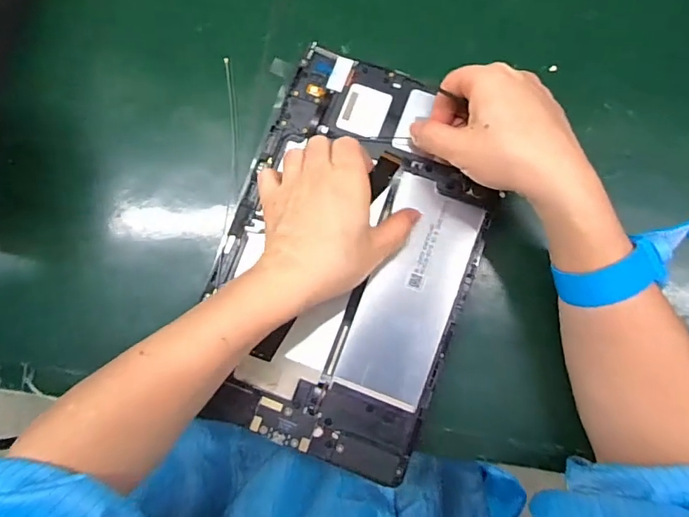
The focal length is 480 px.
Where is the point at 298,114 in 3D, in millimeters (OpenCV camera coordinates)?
(-30, -93, 307)

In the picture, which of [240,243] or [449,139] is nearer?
[449,139]

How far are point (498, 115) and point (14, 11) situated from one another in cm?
33.4

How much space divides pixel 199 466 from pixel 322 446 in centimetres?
12.1

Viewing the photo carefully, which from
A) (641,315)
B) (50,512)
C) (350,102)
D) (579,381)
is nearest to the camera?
(50,512)

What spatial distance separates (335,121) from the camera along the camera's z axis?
307 mm

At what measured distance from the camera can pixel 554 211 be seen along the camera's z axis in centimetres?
23.3

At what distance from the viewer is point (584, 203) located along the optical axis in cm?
22.6

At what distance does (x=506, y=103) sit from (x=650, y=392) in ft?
0.532

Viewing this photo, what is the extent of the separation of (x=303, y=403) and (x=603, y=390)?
167mm

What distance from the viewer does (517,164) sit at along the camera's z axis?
0.231 meters

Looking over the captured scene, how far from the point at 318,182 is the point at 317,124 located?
0.066 metres

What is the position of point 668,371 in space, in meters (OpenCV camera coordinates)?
(0.159, 0.055, 0.235)

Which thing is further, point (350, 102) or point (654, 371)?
point (350, 102)

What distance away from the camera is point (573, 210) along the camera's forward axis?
225mm

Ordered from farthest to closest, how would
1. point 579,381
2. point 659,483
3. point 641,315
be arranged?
point 579,381 → point 641,315 → point 659,483

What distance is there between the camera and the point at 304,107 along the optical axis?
308 mm

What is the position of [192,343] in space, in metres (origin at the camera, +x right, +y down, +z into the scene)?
(-0.071, 0.039, 0.222)

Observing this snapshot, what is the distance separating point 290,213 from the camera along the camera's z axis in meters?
0.251

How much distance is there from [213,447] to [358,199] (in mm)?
240

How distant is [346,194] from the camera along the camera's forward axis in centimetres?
24.9

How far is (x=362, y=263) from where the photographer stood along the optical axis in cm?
24.7
